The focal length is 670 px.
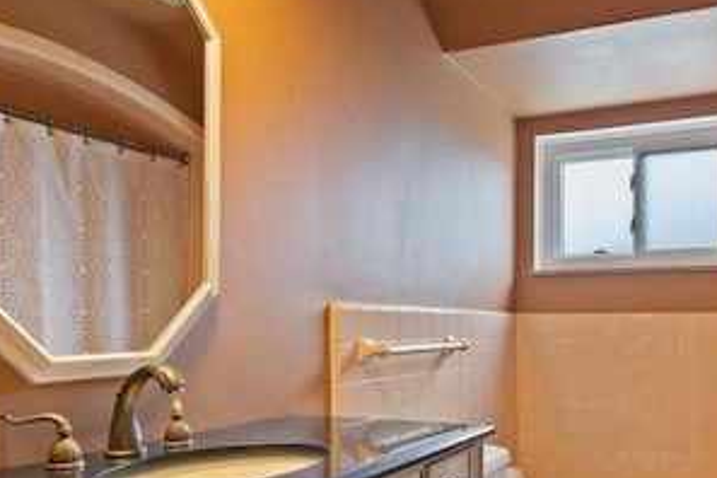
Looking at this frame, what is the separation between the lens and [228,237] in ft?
5.06

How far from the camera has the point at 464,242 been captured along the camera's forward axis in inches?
101

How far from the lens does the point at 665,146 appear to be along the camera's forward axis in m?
2.86

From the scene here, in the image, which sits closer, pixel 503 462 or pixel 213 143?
pixel 213 143

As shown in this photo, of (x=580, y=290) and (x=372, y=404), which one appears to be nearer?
(x=372, y=404)

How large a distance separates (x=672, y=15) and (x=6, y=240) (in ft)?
6.34

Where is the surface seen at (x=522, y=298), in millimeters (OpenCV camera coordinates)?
(759, 272, 2987)

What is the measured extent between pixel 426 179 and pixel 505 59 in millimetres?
587

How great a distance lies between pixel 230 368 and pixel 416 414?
0.77m

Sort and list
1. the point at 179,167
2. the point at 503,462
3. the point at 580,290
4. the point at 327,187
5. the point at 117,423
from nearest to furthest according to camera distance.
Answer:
the point at 117,423
the point at 179,167
the point at 327,187
the point at 503,462
the point at 580,290

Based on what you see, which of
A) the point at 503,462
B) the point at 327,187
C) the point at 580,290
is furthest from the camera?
the point at 580,290

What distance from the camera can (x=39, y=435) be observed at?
1.18 meters

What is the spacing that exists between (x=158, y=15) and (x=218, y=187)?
1.11 feet

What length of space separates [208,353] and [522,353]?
178 cm

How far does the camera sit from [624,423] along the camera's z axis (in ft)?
8.58

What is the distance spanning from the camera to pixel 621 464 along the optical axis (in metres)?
2.59

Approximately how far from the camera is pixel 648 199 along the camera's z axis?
289 centimetres

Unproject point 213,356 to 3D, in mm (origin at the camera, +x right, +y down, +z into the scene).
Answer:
(-299, 257, 1487)

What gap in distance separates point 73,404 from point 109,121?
515 mm

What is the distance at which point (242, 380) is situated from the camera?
154cm

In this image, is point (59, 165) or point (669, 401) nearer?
point (59, 165)

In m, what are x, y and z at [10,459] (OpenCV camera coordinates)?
(-0.53, 0.35, 1.12)

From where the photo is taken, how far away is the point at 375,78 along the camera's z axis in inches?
83.1
